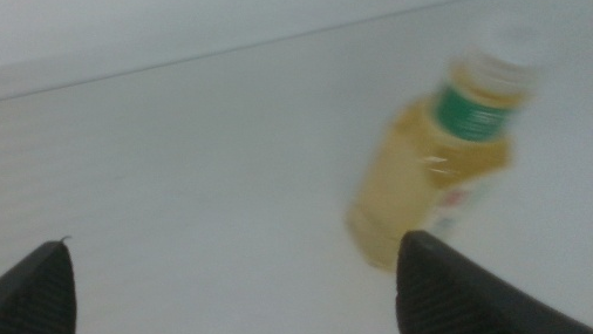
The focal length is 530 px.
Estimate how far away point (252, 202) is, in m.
0.433
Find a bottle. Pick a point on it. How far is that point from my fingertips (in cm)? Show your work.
Where the fingertips would meet: at (240, 269), depth ≈ 11.9 cm
Bottle: at (445, 147), depth ≈ 29.2 cm
Forward = object depth − fingertip depth = 29.2 − 11.9 = 17.3 cm
Right of the fingertips ≈ 11.8 cm
Down from the fingertips ≈ -2.6 cm
Straight-line distance = √(forward² + right² + down²) = √(17.3² + 11.8² + (-2.6)²) = 21.1 cm
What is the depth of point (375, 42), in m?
0.549
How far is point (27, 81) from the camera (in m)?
0.490
